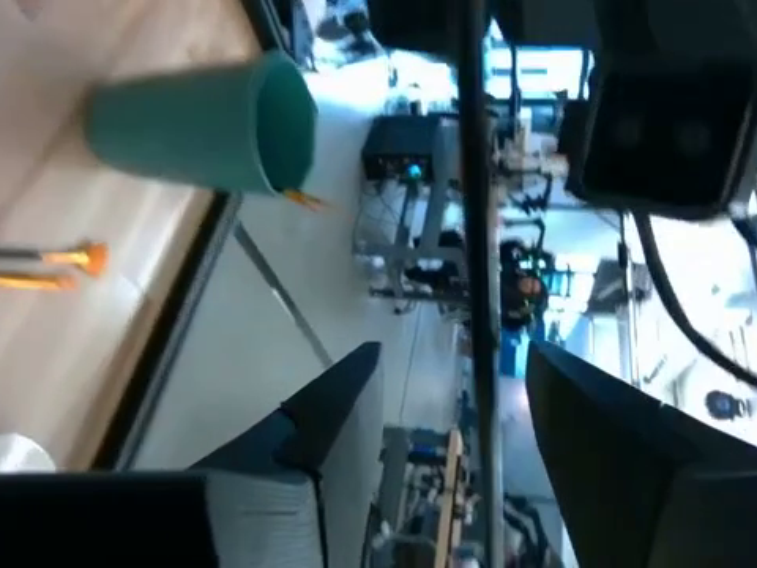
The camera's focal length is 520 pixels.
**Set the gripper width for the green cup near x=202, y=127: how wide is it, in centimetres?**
6.6

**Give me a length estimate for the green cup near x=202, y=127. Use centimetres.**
13.9

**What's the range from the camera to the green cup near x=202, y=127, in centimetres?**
28.5

